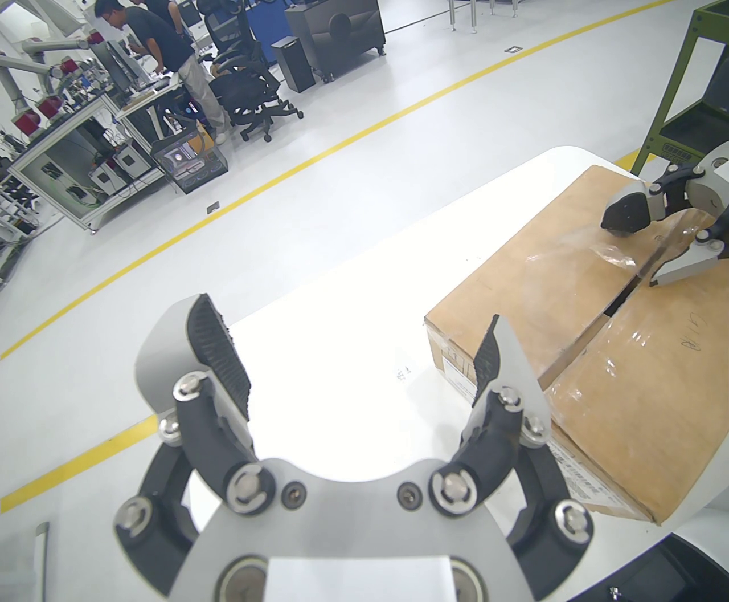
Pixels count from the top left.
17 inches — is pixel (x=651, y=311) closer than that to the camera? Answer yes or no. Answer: Yes.
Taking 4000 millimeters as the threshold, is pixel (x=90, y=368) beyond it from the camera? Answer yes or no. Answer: No.
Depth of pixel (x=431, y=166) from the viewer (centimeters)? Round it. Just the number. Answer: 169
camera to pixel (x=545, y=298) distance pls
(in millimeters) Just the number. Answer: 269
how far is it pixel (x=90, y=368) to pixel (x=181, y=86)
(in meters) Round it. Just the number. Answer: 2.54
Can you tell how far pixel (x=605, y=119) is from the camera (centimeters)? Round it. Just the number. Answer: 147
